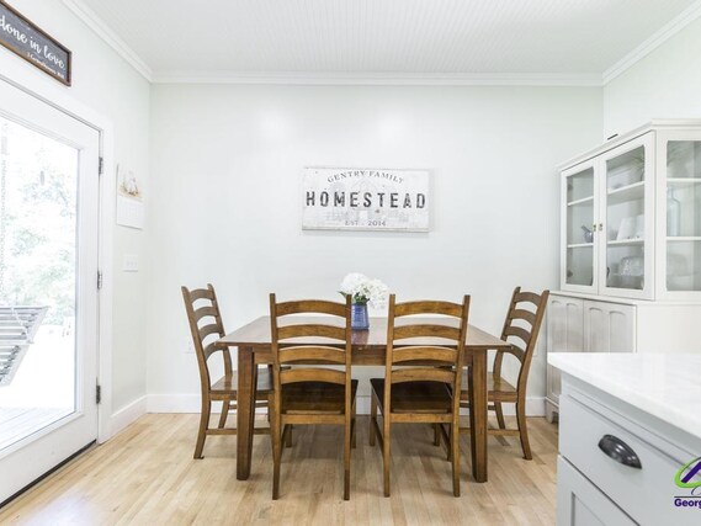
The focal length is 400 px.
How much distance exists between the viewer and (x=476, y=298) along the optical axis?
3196mm

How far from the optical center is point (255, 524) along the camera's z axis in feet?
5.95

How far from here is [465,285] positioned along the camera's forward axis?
320 centimetres

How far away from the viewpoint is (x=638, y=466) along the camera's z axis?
2.45 feet

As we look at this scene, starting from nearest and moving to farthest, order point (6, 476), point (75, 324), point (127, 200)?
point (6, 476) → point (75, 324) → point (127, 200)

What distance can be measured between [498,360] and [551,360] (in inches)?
68.9

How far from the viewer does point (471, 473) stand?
7.43ft

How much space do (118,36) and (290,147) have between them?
135cm

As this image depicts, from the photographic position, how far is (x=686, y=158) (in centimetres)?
221

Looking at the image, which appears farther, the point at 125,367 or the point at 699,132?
the point at 125,367

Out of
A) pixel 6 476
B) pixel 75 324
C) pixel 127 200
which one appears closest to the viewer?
pixel 6 476

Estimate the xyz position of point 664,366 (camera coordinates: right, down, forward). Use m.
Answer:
(0.78, 0.26, 0.98)

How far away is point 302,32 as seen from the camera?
2666 mm

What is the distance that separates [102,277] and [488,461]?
8.96 ft

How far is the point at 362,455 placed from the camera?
2.47m

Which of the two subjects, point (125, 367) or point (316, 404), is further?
point (125, 367)

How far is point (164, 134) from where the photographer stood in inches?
128

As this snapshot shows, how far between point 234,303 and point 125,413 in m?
1.08

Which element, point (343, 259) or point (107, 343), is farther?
point (343, 259)

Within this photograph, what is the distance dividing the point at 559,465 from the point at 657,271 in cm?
167

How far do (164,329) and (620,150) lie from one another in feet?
11.4

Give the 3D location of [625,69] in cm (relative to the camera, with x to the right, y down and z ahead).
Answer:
(205, -144, 295)

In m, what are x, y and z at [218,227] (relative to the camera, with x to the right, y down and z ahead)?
(-1.06, -0.29, 3.23)
